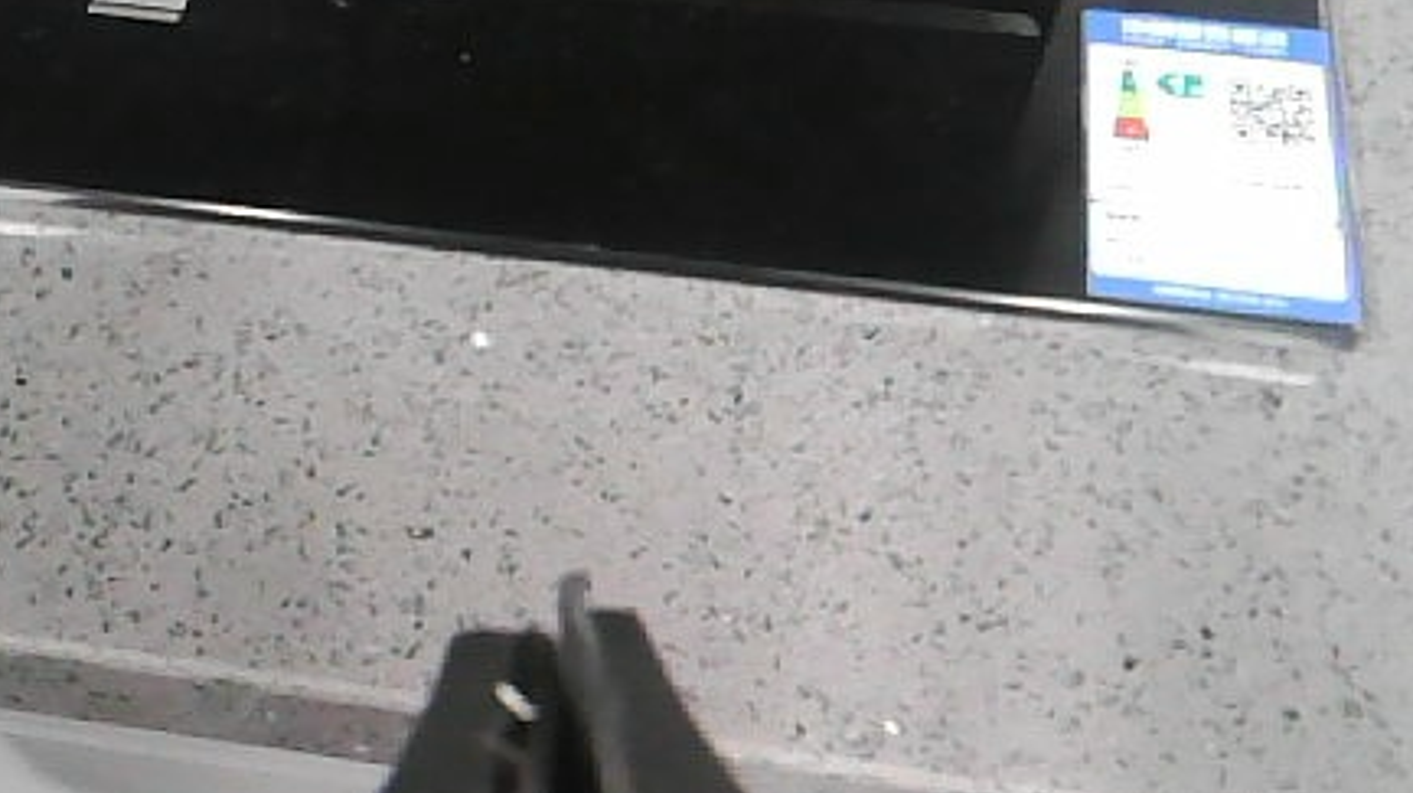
Grasp planning: width of the blue label? Reply in plain English.

Approximately 4.6 centimetres.

